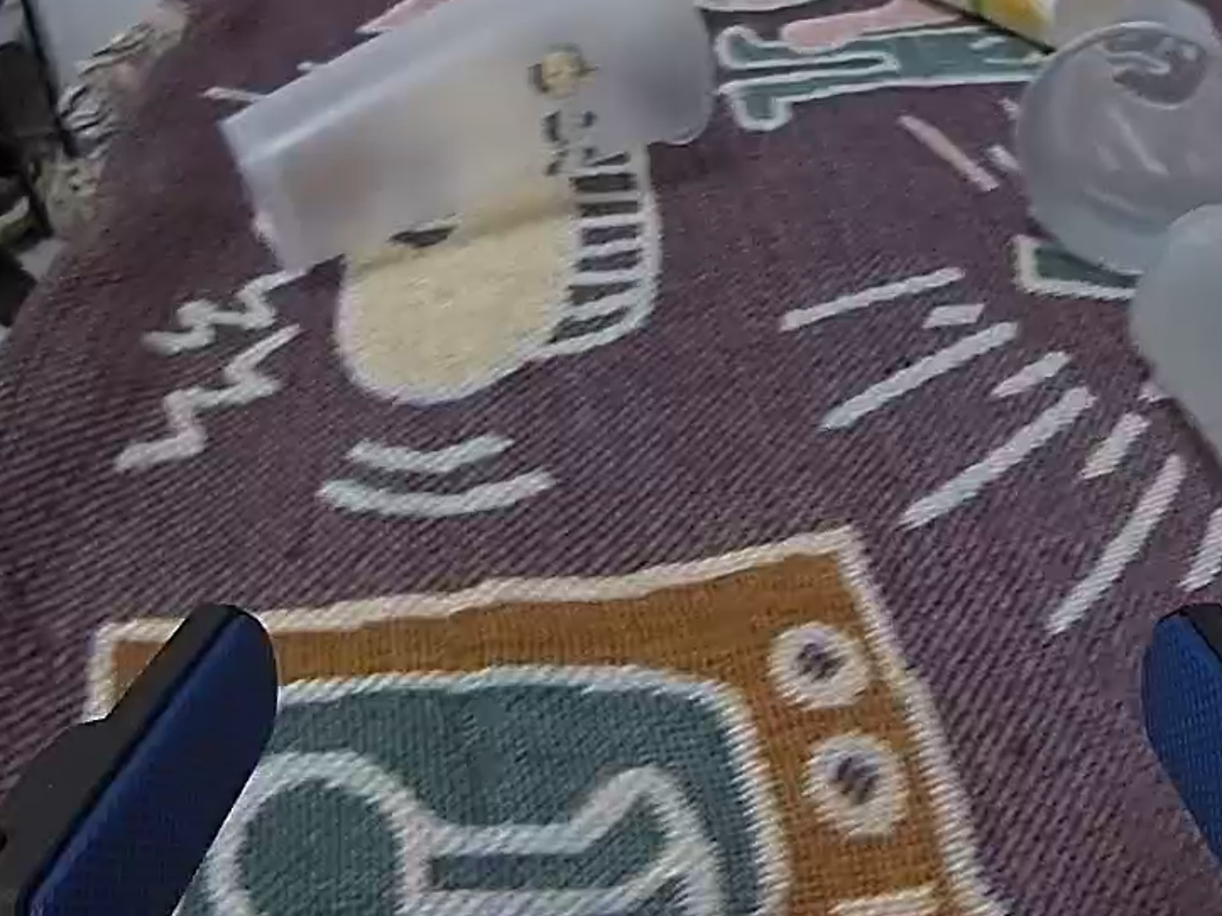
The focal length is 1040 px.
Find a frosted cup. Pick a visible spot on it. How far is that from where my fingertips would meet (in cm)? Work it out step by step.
Where the fingertips would meet: pixel (700, 575), depth: about 13.1 cm
Frosted cup: pixel (575, 58), depth: about 32.5 cm
Ahead = object depth - fingertip depth = 32.5 - 13.1 = 19.4 cm
Right of the fingertips: about -4.0 cm
Down from the fingertips: about -11.3 cm
Straight-line distance = sqrt(ahead^2 + right^2 + down^2) = sqrt(19.4^2 + (-4.0)^2 + (-11.3)^2) = 22.8 cm
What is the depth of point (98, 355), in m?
0.260
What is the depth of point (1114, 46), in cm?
29.8
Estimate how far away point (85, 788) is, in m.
0.072
